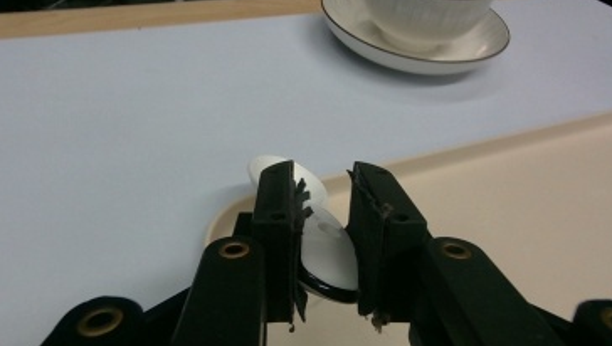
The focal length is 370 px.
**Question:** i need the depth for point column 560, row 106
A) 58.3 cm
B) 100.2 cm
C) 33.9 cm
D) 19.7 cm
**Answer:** C)

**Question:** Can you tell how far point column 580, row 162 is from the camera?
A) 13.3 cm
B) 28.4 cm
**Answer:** B)

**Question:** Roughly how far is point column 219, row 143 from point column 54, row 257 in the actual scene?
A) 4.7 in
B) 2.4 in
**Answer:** A)

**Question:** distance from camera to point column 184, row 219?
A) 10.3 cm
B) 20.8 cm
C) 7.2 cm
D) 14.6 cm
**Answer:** B)

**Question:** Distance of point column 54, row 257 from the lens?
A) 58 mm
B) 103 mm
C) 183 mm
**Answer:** C)

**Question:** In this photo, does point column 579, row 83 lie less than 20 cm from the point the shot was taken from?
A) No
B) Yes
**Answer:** A)

